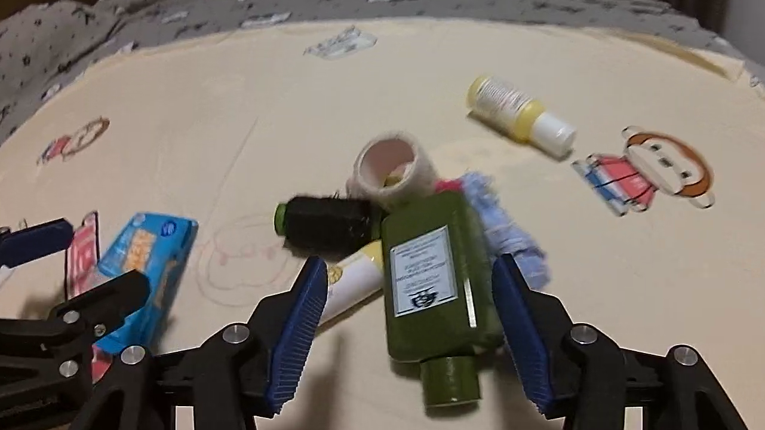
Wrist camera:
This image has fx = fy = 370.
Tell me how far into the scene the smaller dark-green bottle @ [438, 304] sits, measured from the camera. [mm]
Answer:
roughly 120 millimeters
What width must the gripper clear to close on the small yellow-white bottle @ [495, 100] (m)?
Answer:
roughly 0.031 meters
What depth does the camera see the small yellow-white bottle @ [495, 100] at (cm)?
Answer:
roughly 24.7 centimeters
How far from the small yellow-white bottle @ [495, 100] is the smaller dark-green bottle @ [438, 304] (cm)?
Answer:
roughly 16.7 centimeters
